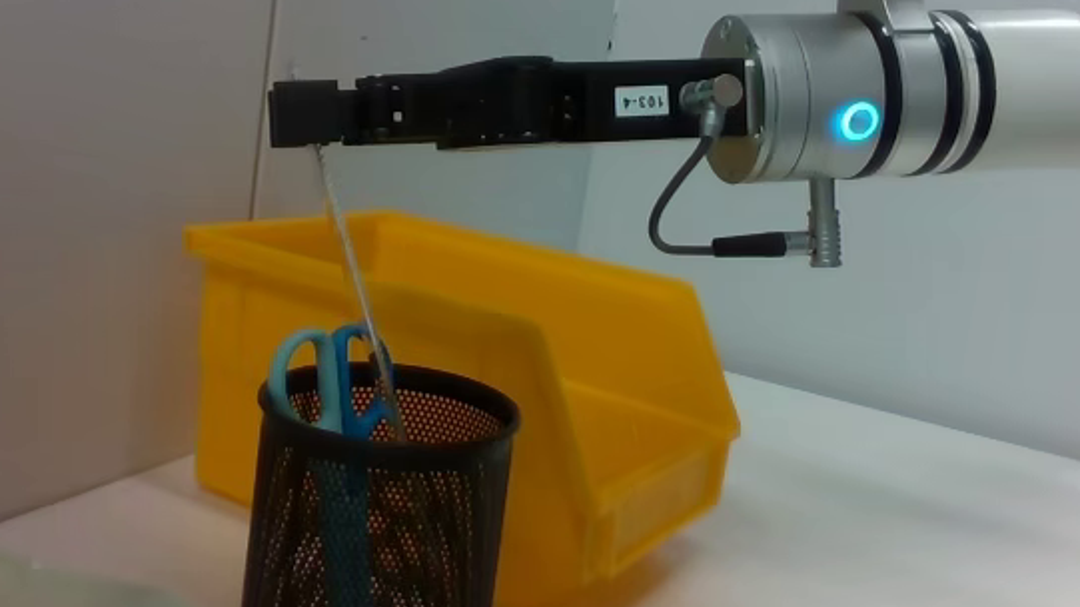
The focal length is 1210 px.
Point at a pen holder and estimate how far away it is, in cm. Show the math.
Pixel: (372, 562)
Endpoints: (252, 522), (497, 544)
Apparent size = sqrt((497 - 252)^2 + (544 - 522)^2) = 246 px
True size ≈ 7.5 cm
Distance = focal length * true size / apparent size = 1210 * 7.5 / 246 = 36.9 cm
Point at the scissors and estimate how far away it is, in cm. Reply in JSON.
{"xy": [340, 398], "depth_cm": 39.6}
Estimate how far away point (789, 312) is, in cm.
89.2
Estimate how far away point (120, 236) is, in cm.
52.7
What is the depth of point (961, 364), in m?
0.842
